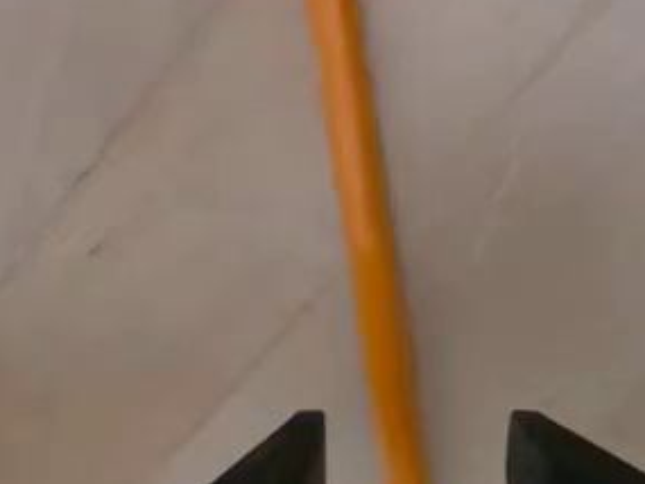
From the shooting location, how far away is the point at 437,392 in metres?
0.111

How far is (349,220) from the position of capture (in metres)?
0.111

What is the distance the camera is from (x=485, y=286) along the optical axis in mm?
110

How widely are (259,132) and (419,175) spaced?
0.025 meters

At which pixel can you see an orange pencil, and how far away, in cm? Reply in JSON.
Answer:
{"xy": [363, 240], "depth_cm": 11.0}

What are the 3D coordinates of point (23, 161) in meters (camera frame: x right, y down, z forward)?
(-0.048, -0.013, 0.119)

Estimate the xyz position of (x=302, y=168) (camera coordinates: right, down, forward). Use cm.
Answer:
(-0.3, -1.1, 11.3)

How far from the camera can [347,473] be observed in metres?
0.113

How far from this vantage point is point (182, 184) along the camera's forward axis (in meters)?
0.116

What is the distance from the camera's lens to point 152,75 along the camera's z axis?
0.116 m

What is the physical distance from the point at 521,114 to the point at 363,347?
41 millimetres

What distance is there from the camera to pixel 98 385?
0.118 m

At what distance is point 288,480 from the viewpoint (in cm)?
7.7

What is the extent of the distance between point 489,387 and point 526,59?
0.049 metres

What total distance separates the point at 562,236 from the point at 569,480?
42 mm
